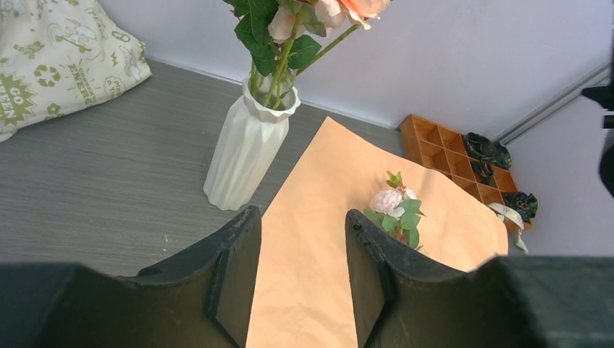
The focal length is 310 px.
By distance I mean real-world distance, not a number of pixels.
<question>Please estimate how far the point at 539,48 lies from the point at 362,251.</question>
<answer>About 832 mm</answer>
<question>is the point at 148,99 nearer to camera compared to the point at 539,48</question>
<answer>Yep</answer>
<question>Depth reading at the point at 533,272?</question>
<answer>About 34 mm</answer>
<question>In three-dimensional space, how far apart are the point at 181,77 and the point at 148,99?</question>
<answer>About 93 mm</answer>
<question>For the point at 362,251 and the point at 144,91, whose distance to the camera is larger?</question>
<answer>The point at 144,91</answer>
